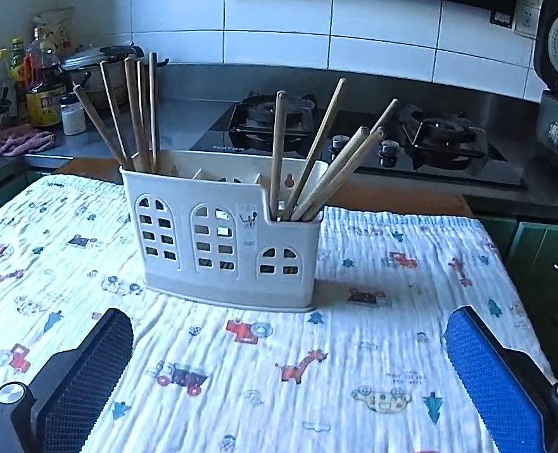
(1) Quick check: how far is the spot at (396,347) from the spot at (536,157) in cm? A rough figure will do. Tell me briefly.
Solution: The real-world distance between the spot at (396,347) and the spot at (536,157) is approximately 86 cm.
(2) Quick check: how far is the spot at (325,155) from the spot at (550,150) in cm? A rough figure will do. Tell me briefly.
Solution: Between the spot at (325,155) and the spot at (550,150), the distance is 60 cm.
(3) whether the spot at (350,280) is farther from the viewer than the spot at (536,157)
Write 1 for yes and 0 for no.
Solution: 0
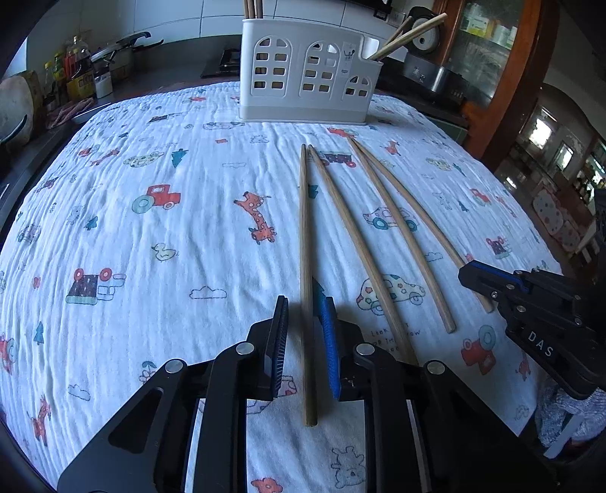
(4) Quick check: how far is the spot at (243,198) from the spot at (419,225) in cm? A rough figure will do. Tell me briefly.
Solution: The real-world distance between the spot at (243,198) and the spot at (419,225) is approximately 15 cm.
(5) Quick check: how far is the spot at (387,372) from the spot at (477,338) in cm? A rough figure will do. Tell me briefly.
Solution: Between the spot at (387,372) and the spot at (477,338), the distance is 12 cm.
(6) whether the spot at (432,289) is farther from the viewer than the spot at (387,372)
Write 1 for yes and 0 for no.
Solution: 1
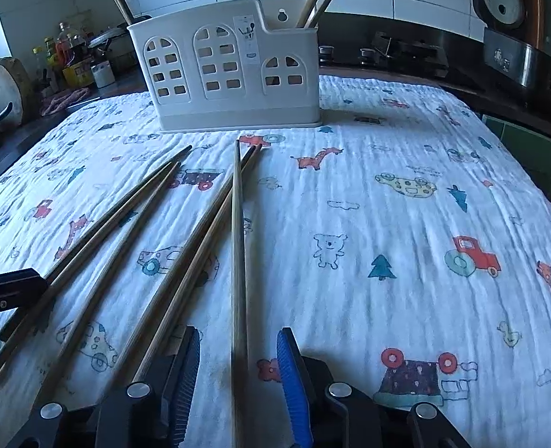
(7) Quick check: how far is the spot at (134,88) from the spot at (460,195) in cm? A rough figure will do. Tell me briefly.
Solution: The real-world distance between the spot at (134,88) and the spot at (460,195) is approximately 66 cm.
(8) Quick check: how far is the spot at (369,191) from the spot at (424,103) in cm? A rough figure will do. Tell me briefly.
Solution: Between the spot at (369,191) and the spot at (424,103), the distance is 28 cm.
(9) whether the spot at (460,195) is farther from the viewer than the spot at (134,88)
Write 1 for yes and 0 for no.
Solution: 0
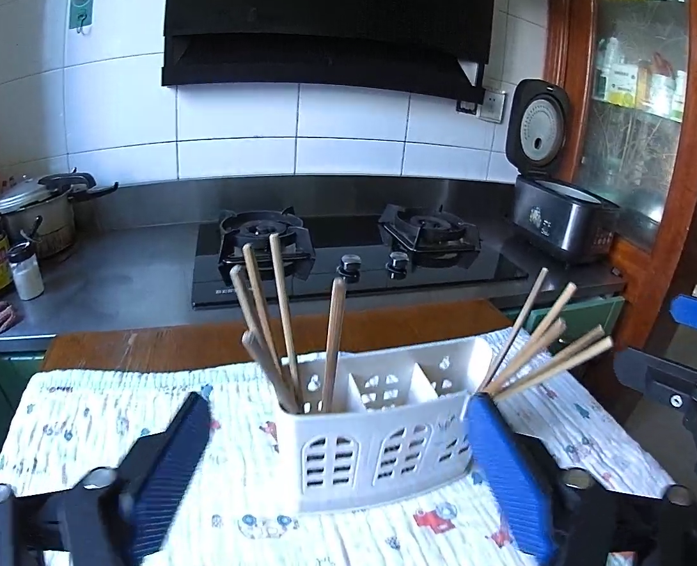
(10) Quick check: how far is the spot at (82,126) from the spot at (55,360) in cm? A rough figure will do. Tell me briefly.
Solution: The real-world distance between the spot at (82,126) and the spot at (55,360) is approximately 70 cm.
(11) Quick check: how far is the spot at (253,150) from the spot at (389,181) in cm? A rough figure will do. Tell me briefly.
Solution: Between the spot at (253,150) and the spot at (389,181), the distance is 41 cm.
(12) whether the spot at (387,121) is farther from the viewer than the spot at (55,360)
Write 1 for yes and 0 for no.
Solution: 1
